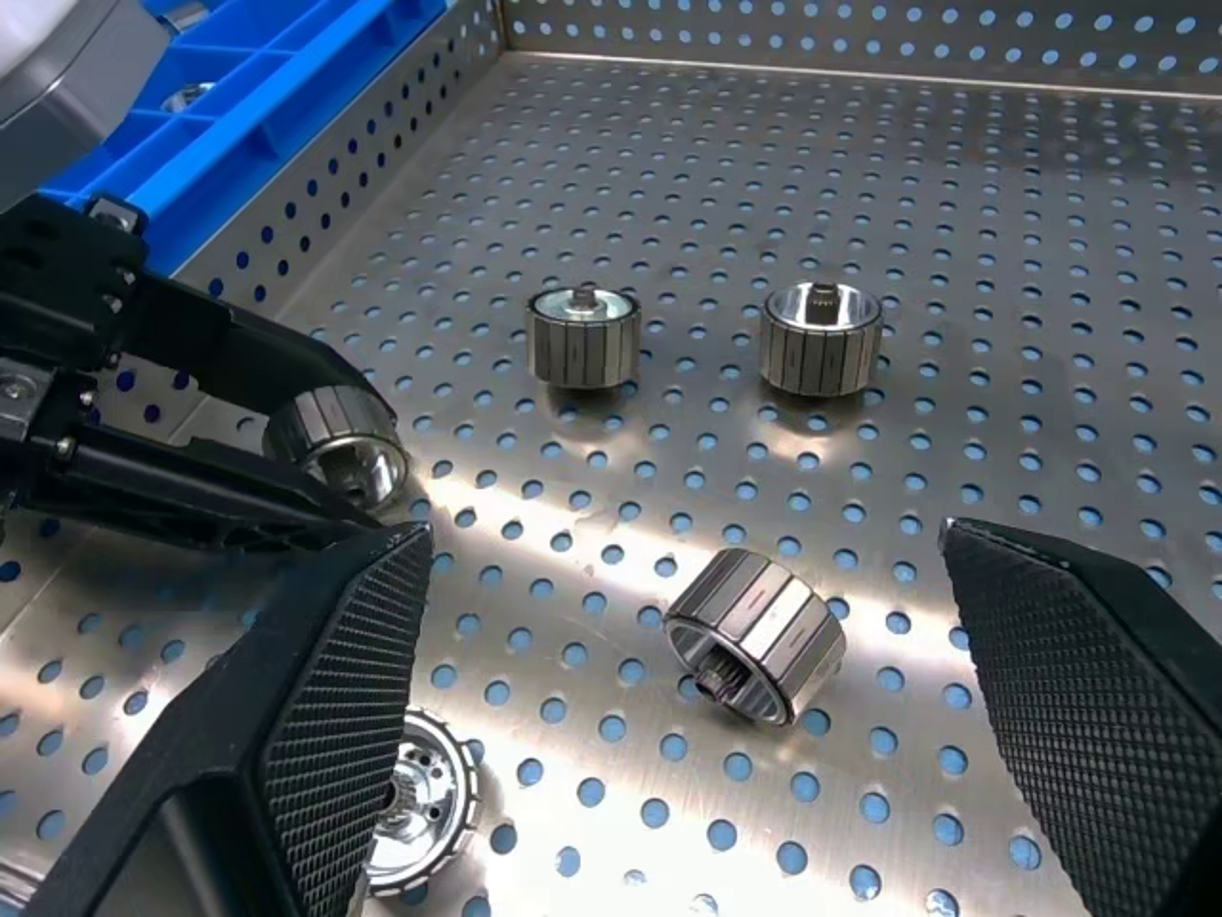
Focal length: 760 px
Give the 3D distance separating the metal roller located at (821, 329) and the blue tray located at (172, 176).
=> Approximately 22.8 cm
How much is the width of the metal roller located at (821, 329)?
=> Approximately 3.8 cm
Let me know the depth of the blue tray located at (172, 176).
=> Approximately 26.0 cm
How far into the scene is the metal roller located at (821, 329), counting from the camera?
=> Approximately 23.9 cm
